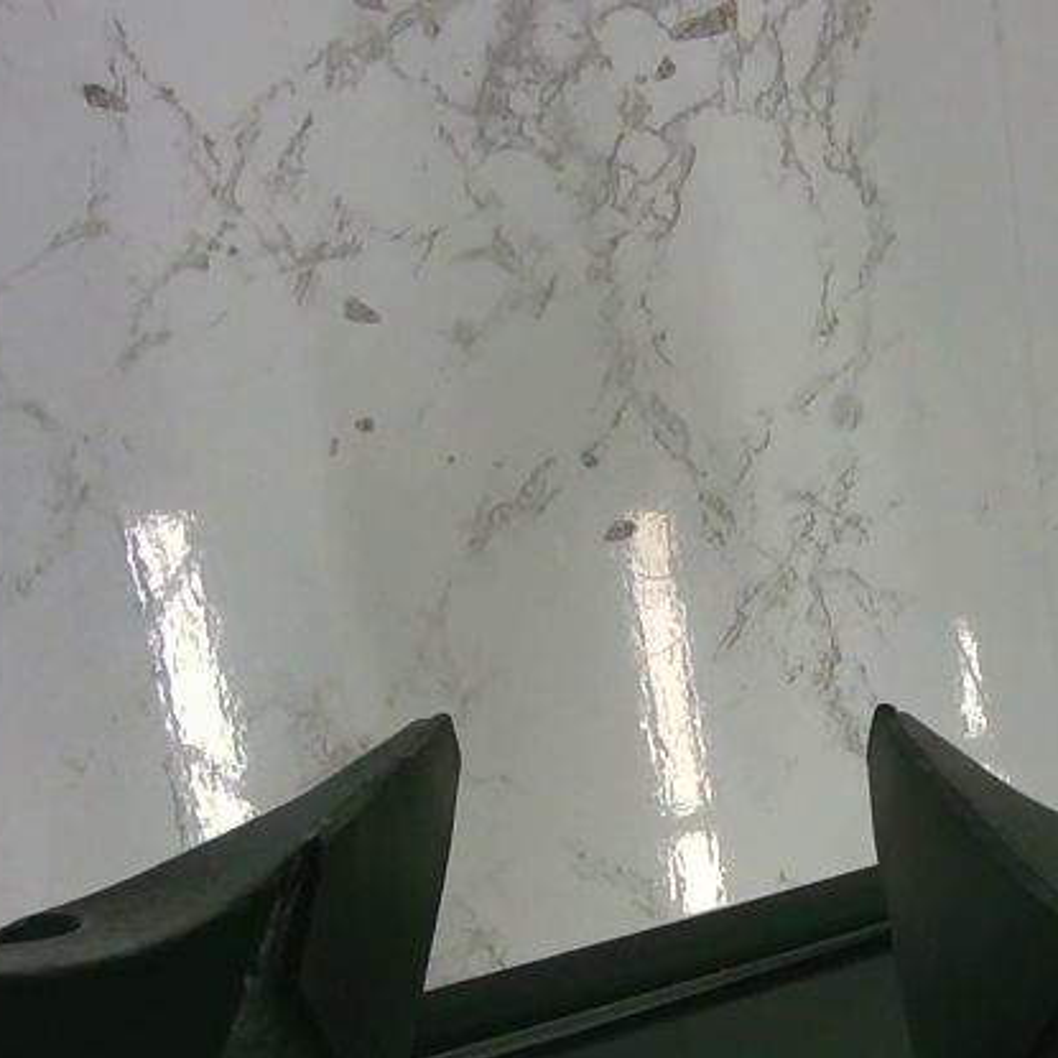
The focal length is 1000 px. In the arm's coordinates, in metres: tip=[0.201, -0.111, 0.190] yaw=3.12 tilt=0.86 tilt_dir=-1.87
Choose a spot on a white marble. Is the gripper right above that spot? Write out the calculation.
White marble: at (651, 388)
Where the gripper would land: (491, 642)
Offset right in the image ≈ 0.053 m
Offset up in the image ≈ 0.082 m
Image right, in the arm's axes = (cos(yaw), sin(yaw)) = (cos(3.12), sin(3.12)) = (-1.000, 0.022)
Image up, in the arm's axes = (-sin(yaw), cos(yaw)) = (-0.022, -1.000)
Move = offset right * image right + offset up * image up = 0.053 * (-1.000, 0.022) + 0.082 * (-0.022, -1.000) = (-0.055, -0.081) m
New position = tip + move = (0.201, -0.111) + (-0.055, -0.081) = (0.146, -0.192) m
Distance to move = sqrt((-0.055)^2 + (-0.081)^2) = 0.098 m
Lined up (within 0.02 m)? 0.098 >= 0.02, so no
